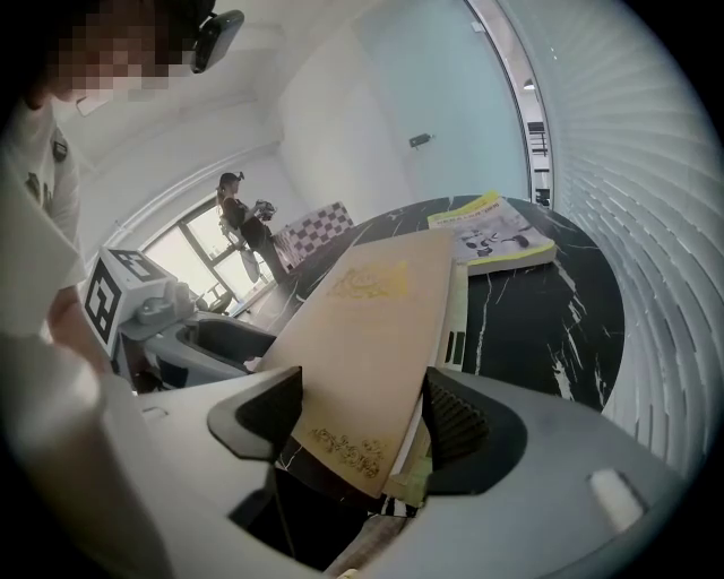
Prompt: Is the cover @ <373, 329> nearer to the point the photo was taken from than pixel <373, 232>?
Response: yep

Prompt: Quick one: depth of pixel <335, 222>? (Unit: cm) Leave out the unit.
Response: 160.8

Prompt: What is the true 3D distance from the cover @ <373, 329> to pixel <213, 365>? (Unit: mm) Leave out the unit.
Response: 119

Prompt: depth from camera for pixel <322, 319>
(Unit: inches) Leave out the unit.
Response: 5.8

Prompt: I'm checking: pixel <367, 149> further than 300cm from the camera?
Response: nope

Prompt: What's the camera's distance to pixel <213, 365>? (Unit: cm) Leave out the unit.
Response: 8.8

